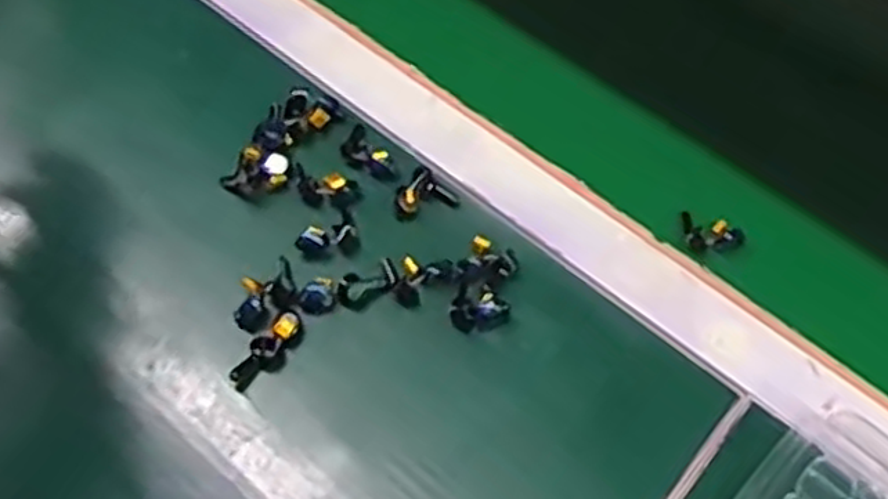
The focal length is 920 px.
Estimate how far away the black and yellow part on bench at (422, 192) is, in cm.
53.7
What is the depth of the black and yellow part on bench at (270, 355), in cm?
48.7
